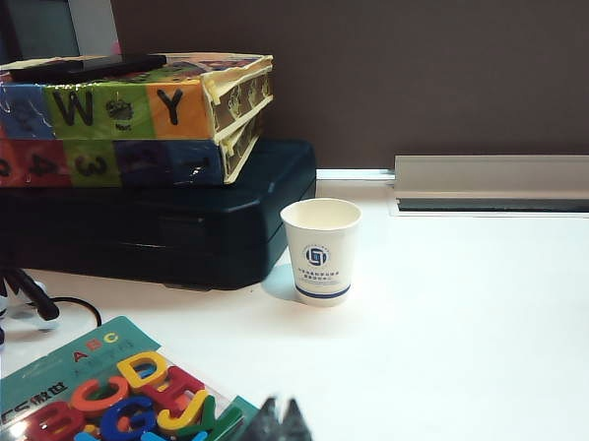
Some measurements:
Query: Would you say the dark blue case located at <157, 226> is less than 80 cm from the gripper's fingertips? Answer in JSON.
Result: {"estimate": true}
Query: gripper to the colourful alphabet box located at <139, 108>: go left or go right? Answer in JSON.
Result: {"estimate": "left"}
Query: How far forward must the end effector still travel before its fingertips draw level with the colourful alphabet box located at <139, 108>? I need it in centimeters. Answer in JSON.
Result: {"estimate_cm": 35.1}
